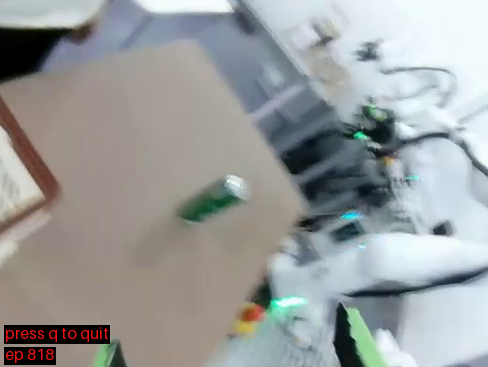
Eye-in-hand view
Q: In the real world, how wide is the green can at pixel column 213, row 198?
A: 49 millimetres
